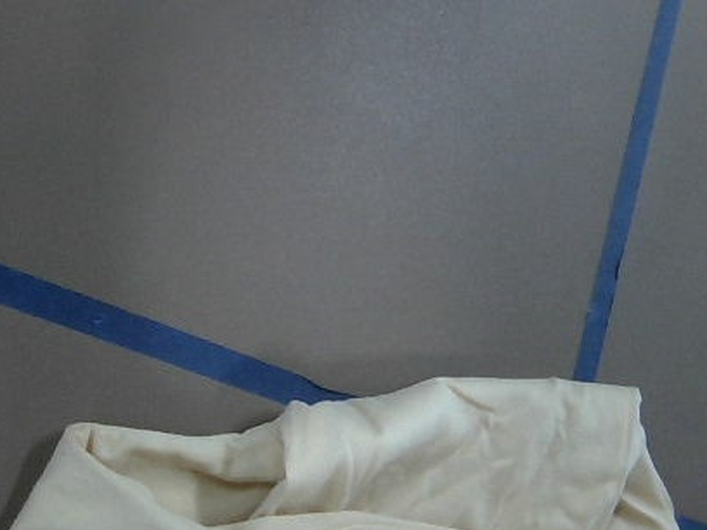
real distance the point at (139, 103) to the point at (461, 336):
127mm
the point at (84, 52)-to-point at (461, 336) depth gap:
49mm
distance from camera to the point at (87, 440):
210mm
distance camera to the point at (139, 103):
228mm
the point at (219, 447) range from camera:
223mm
